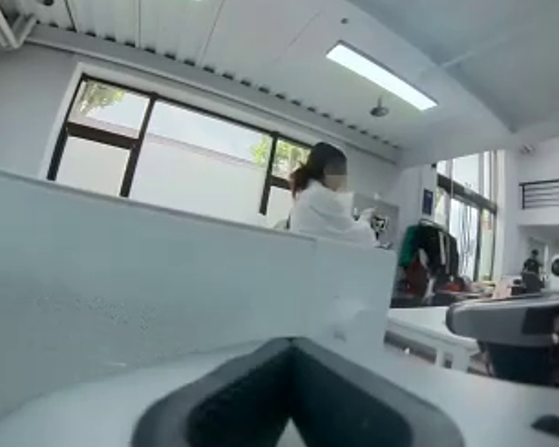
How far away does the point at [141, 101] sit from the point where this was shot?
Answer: roughly 283.8 cm
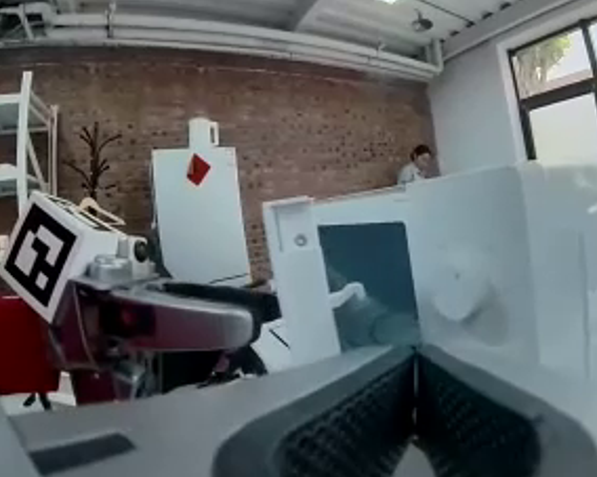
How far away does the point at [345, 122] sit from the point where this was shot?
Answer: roughly 304.2 cm
